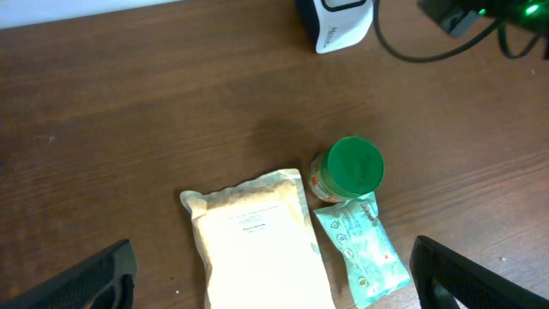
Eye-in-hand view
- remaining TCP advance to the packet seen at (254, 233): 18.1 centimetres.
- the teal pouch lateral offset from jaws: Right by 12.1 centimetres.
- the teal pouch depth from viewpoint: 32.1 centimetres.
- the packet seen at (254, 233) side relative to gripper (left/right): Left.
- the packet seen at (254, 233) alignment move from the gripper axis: Left by 2.4 centimetres and down by 15.2 centimetres.
